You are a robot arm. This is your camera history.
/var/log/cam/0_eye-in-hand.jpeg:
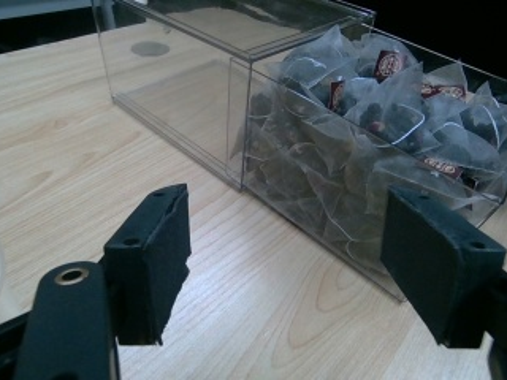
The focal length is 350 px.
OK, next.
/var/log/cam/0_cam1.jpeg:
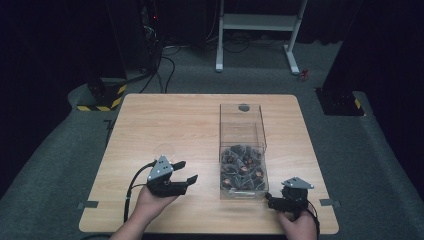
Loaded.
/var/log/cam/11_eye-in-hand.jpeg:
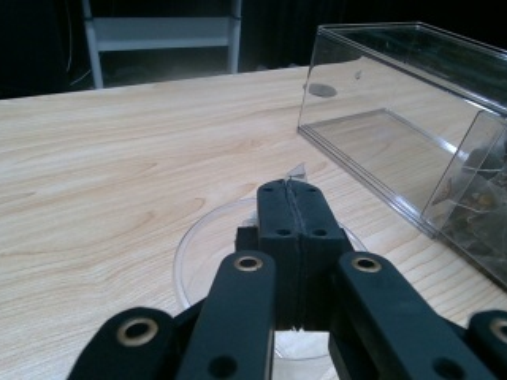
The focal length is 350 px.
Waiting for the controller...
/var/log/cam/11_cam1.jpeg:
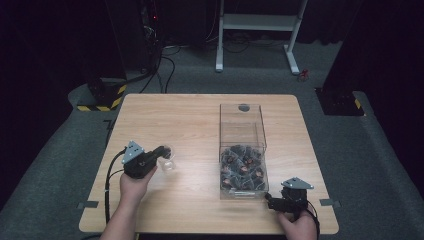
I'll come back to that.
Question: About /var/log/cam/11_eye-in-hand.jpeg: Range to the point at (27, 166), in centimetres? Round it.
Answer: ~29 centimeters

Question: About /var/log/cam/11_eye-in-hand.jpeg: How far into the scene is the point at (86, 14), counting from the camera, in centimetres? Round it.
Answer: ~140 centimeters

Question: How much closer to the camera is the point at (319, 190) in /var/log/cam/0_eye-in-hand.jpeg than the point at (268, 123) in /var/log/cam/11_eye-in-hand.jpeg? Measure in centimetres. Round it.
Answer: 18 centimeters

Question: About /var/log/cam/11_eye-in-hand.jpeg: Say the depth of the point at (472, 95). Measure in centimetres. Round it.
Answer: ~22 centimeters

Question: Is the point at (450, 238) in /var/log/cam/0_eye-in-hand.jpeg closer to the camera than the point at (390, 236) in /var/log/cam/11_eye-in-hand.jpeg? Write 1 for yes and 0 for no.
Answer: 1

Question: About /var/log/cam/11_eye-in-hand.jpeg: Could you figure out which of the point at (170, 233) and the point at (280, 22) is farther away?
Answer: the point at (280, 22)

